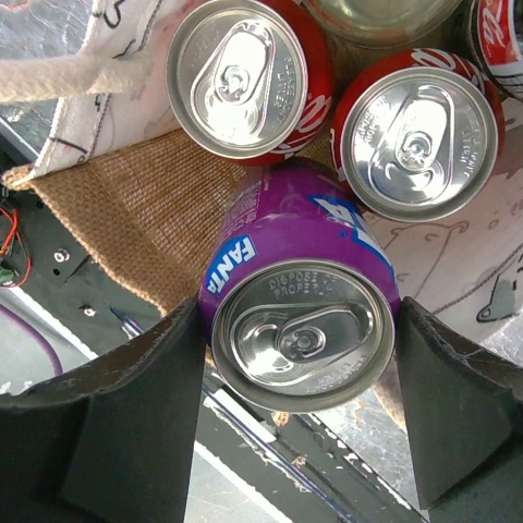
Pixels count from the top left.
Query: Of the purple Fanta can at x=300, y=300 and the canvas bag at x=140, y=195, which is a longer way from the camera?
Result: The canvas bag, it's more distant.
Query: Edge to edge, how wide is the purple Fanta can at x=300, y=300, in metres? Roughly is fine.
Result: Probably around 0.06 m.
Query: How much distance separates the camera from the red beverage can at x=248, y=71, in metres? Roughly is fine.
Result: The red beverage can at x=248, y=71 sits about 0.15 m away.
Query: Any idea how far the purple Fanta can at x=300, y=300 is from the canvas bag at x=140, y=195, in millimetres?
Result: I get 94 mm.
